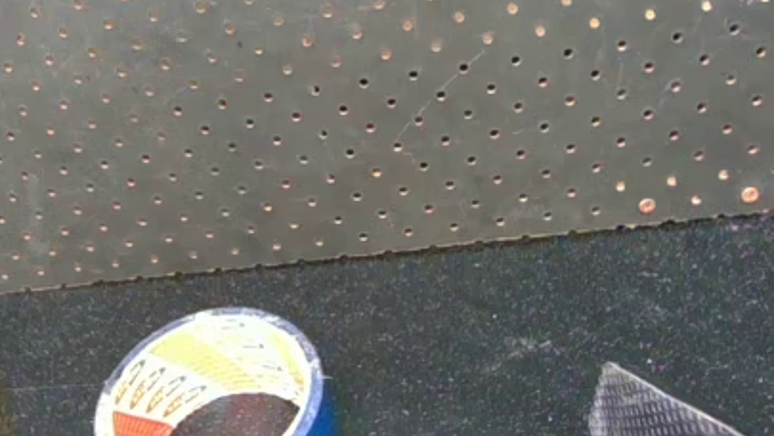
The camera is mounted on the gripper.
| fingertip-to-tape roll at (213, 419) distance | 20.7 centimeters |
